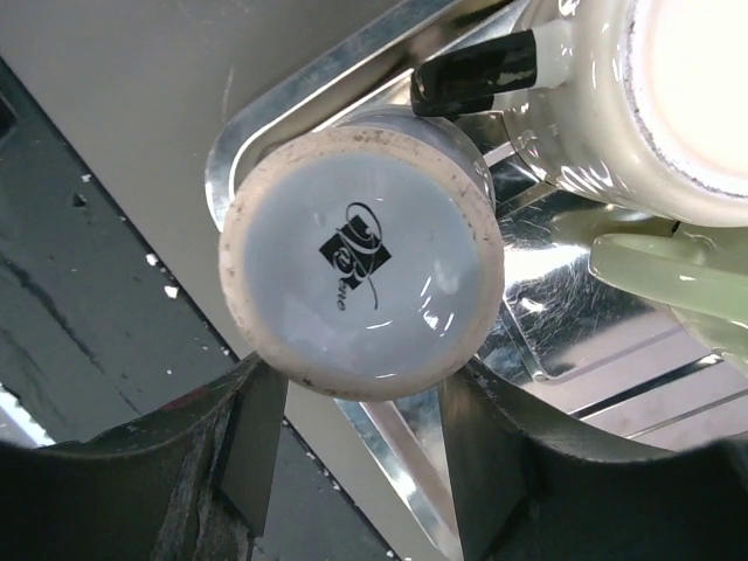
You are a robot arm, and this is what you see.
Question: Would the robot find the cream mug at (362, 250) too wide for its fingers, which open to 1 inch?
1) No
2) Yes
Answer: 2)

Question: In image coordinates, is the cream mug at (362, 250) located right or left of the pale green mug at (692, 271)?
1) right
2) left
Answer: 2)

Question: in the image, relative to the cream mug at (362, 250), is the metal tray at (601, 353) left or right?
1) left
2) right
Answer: 2)

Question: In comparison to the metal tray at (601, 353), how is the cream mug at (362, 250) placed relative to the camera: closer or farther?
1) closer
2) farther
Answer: 1)

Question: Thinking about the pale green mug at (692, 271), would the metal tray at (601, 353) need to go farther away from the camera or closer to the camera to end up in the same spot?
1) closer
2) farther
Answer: 1)

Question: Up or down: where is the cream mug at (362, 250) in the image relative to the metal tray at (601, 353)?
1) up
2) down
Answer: 1)

